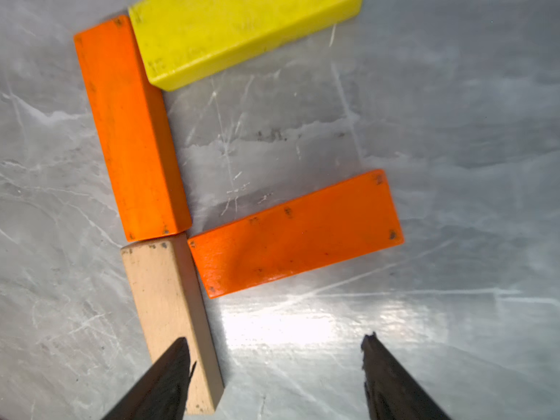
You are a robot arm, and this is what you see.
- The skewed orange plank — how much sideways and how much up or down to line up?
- Right: 0.7 cm, up: 3.4 cm.
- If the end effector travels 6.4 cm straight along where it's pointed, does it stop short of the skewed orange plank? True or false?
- False.
